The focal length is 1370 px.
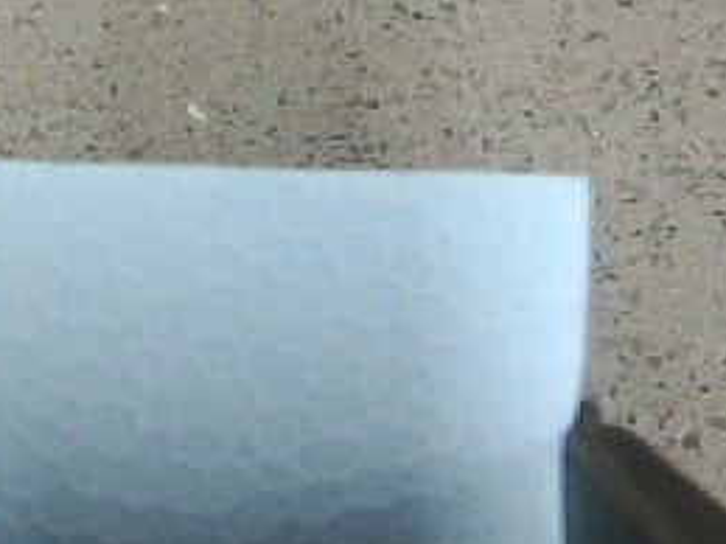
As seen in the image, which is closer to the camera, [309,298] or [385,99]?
[309,298]

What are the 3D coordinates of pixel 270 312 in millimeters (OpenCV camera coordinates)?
(-8, 3, 113)

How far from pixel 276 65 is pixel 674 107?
0.253 ft

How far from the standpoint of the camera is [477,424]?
113 mm

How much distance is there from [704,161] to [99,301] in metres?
0.169

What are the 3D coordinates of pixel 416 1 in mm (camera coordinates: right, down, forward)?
(11, -54, 273)

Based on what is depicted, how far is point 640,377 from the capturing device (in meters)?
0.251

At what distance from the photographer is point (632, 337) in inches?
9.97

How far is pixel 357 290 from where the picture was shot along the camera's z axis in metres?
0.113

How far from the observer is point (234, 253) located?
0.369ft

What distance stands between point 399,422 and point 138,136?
177mm

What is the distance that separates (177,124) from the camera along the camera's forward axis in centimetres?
27.7

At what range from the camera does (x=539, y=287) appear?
114 mm

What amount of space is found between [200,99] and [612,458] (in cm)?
18.2

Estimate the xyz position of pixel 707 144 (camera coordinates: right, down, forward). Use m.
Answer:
(0.062, -0.023, 0.257)

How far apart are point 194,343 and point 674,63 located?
0.563 feet

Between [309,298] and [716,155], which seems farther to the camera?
[716,155]

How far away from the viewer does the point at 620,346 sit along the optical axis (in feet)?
0.830

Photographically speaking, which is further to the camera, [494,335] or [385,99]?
[385,99]

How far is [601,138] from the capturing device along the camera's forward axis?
261mm

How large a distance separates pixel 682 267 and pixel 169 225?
0.523ft
